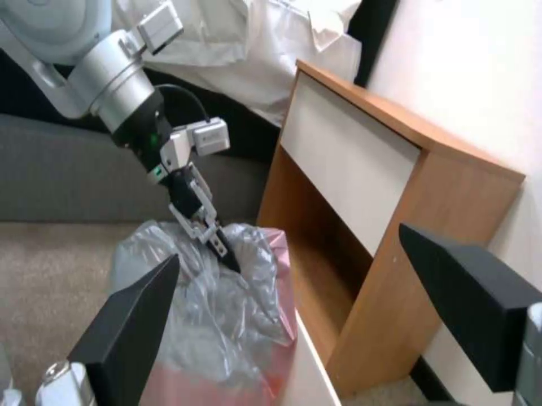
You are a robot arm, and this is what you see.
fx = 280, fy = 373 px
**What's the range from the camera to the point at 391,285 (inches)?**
Approximately 19.3 inches.

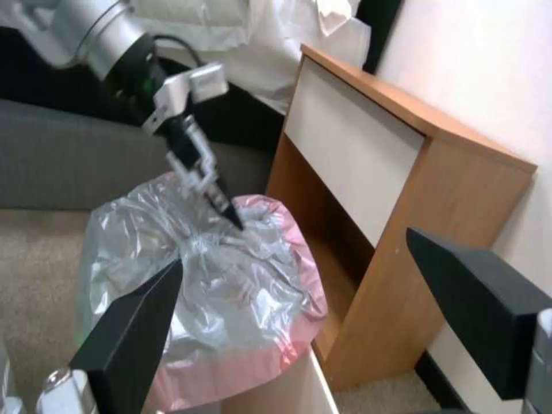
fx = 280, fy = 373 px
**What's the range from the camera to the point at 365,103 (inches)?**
Approximately 18.7 inches.

